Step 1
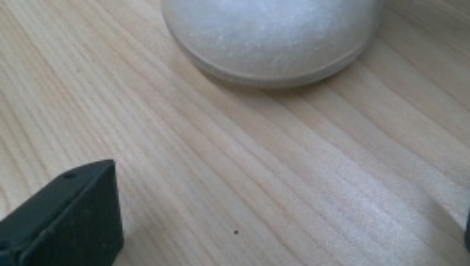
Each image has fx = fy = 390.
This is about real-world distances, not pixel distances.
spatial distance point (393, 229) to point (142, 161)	8.4 cm
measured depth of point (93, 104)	14.7 cm
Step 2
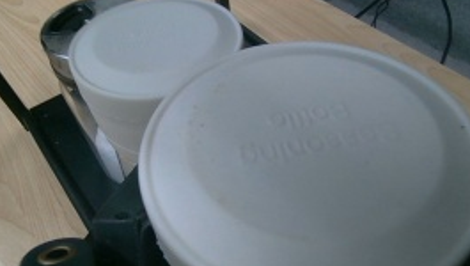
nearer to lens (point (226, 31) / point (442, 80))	Point (226, 31)
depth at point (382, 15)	152.0 cm
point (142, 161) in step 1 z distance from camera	13.3 cm
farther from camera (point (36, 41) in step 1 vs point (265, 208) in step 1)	Point (36, 41) in step 1
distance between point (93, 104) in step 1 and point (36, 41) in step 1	4.4 cm
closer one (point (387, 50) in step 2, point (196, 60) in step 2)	Point (196, 60) in step 2
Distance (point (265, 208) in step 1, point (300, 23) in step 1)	5.9 cm
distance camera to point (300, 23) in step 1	11.9 cm
